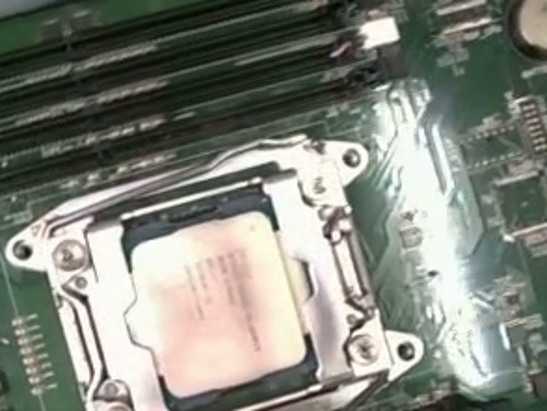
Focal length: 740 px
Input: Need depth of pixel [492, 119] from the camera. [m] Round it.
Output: about 0.22 m
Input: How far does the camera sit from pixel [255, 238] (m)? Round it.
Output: about 0.20 m
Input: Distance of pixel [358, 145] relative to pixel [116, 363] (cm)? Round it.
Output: about 9 cm
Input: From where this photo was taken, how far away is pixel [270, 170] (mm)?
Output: about 203 mm
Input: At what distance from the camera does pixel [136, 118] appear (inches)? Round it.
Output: about 8 in
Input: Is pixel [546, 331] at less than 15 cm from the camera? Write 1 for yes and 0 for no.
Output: 0
